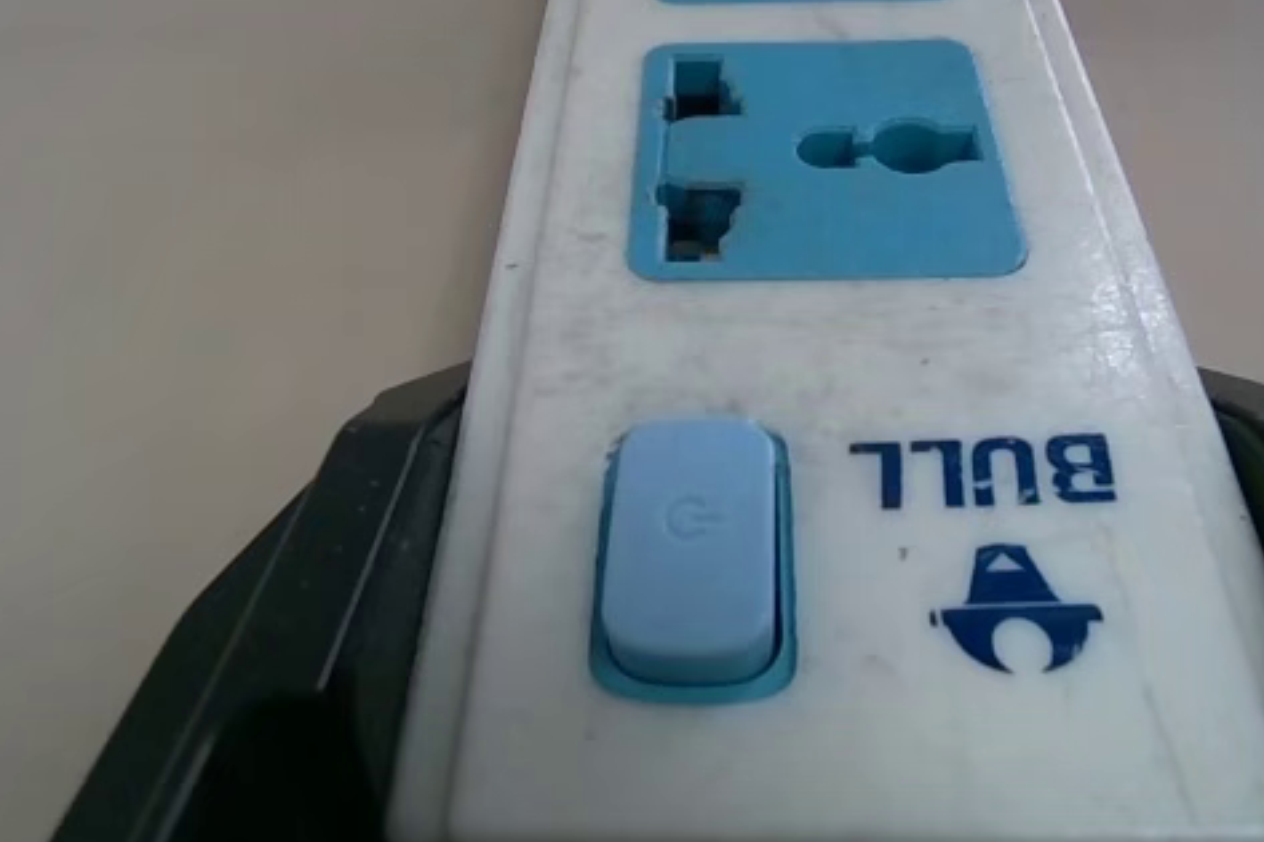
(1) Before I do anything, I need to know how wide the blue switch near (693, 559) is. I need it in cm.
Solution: 1.2
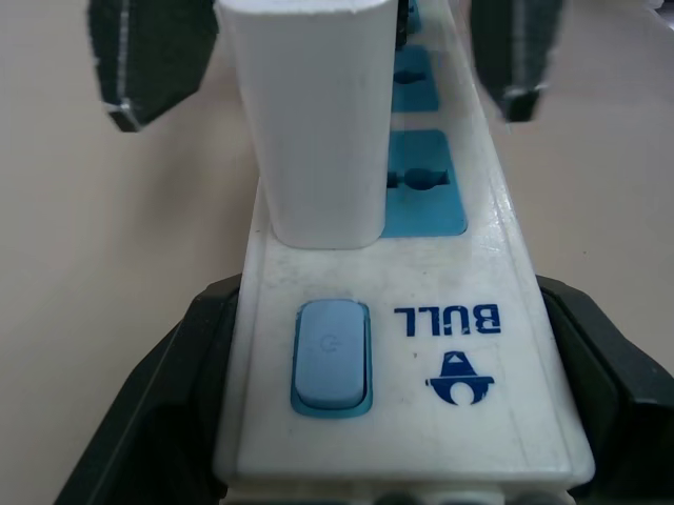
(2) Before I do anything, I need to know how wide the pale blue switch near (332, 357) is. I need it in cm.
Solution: 1.3
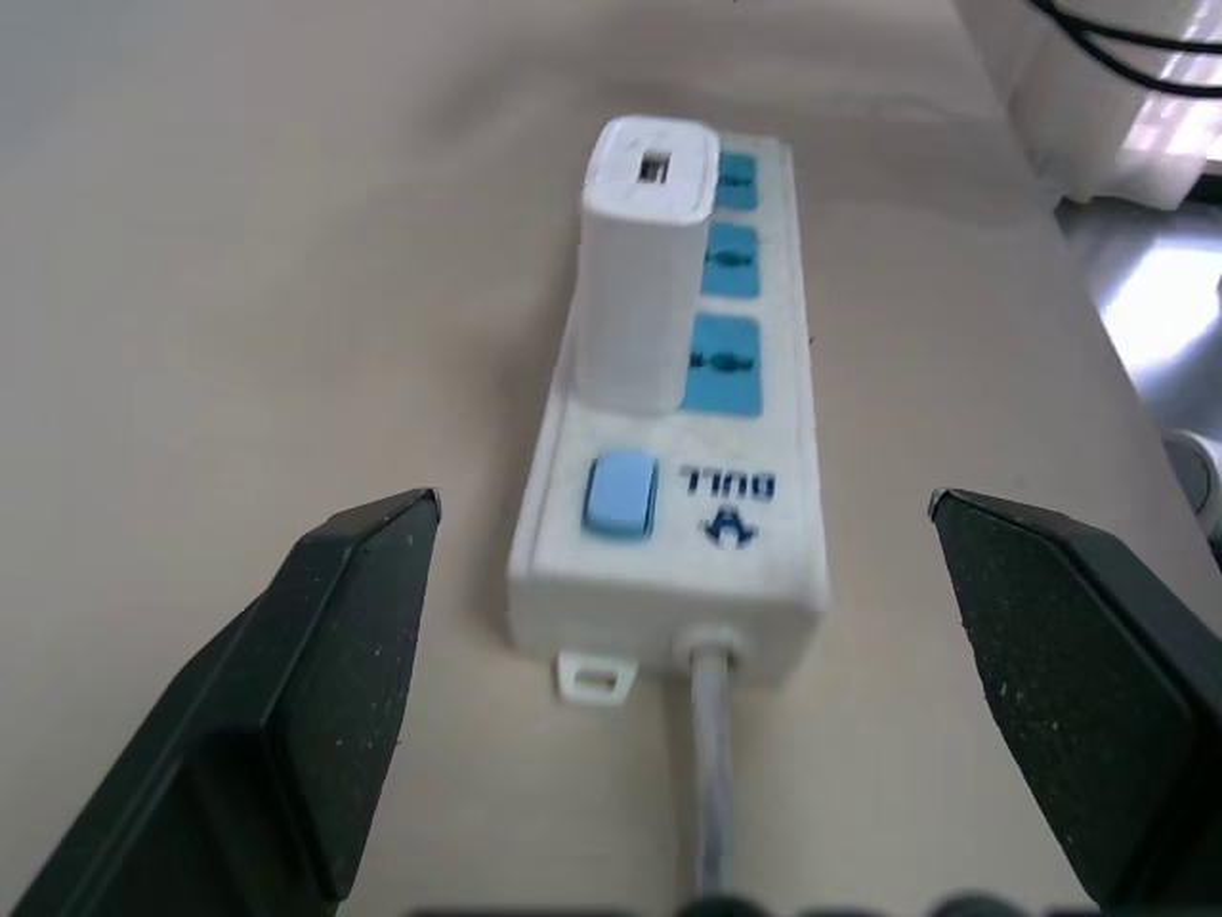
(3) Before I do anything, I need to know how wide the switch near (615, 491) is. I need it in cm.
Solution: 1.2
